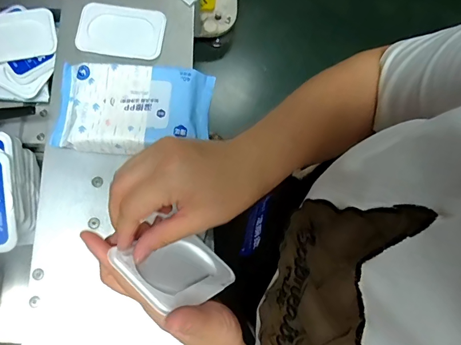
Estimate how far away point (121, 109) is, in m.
0.422
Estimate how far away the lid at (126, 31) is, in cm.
48.3
